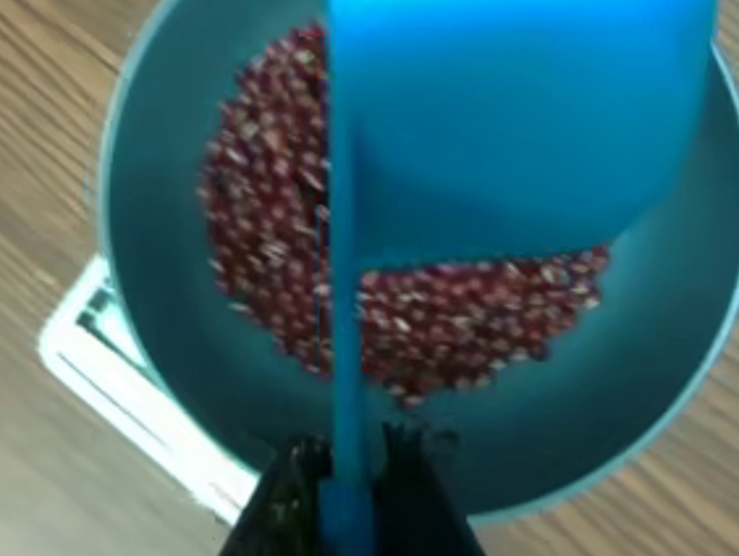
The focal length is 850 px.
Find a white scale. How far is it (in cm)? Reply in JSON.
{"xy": [87, 347], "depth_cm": 30.6}
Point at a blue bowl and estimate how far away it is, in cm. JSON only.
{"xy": [572, 413], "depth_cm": 24.0}
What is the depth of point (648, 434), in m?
0.206
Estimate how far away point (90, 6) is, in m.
0.330
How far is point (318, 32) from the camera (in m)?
0.270
